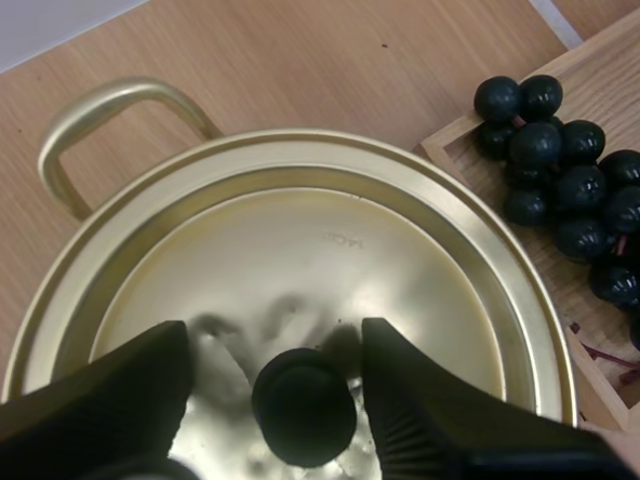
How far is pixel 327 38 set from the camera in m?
0.232

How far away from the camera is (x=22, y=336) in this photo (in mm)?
123

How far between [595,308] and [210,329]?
190 millimetres

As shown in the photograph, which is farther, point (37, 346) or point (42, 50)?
point (42, 50)

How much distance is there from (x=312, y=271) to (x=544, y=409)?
8.6 centimetres

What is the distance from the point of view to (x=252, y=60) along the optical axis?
22.6 cm

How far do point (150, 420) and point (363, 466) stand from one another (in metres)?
0.063

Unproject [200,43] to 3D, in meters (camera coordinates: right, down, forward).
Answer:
(-0.064, -0.106, 0.225)

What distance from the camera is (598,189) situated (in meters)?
0.175

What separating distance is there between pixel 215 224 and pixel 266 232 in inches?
0.67

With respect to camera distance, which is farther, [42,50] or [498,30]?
[498,30]

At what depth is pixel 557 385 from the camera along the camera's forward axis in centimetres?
13.4

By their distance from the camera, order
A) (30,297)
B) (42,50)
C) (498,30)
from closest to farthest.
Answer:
(30,297)
(42,50)
(498,30)

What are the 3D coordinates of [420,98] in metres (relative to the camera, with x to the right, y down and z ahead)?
(0.055, -0.078, 0.231)

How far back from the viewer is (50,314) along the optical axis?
12.5 cm

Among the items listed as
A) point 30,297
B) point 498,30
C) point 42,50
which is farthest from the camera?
point 498,30

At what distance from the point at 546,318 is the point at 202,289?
0.113 metres

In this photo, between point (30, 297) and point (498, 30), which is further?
point (498, 30)

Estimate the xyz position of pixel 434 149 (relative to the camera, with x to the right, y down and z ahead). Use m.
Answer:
(0.054, -0.043, 0.199)

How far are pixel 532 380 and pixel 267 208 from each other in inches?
4.08

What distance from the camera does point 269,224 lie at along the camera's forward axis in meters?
0.140

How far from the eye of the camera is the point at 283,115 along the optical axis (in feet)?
0.729

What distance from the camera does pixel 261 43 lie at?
0.228 meters
